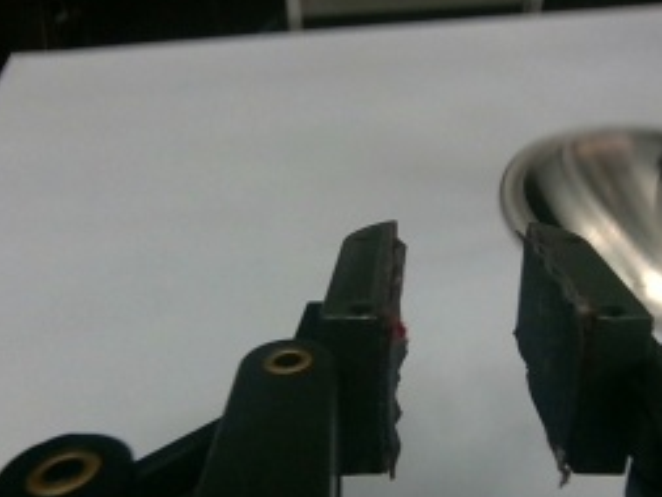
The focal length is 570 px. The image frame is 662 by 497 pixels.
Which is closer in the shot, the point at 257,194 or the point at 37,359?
the point at 37,359

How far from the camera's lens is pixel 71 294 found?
0.677 feet

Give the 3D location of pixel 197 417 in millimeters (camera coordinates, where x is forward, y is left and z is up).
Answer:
(163, 36, -47)

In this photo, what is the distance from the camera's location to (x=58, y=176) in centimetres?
26.8

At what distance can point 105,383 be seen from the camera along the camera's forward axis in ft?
0.574

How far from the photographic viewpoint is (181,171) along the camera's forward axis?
267 millimetres

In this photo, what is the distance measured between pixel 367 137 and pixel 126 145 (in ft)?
0.380

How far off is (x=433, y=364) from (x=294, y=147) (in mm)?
145

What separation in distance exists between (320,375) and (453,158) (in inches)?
8.34

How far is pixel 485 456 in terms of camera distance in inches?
5.73

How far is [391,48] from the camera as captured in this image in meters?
0.379

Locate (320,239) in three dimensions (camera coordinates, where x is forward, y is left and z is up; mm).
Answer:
(223, 3, 3)

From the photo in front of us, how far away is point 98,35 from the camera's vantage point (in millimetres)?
1893

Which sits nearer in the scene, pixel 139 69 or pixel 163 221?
pixel 163 221

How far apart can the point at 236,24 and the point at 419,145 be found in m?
1.867

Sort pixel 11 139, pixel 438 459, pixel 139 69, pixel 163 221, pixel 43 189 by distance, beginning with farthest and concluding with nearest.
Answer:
1. pixel 139 69
2. pixel 11 139
3. pixel 43 189
4. pixel 163 221
5. pixel 438 459

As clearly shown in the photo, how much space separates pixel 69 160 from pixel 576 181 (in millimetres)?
229

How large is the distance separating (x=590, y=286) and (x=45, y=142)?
0.282 m

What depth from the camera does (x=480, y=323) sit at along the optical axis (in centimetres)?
18.3

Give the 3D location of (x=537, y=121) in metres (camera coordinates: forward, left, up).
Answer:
(0.290, -0.110, 0.067)

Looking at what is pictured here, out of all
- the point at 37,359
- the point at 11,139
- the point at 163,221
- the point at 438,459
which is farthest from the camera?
the point at 11,139

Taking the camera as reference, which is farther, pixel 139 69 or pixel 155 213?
pixel 139 69

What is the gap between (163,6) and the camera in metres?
1.690
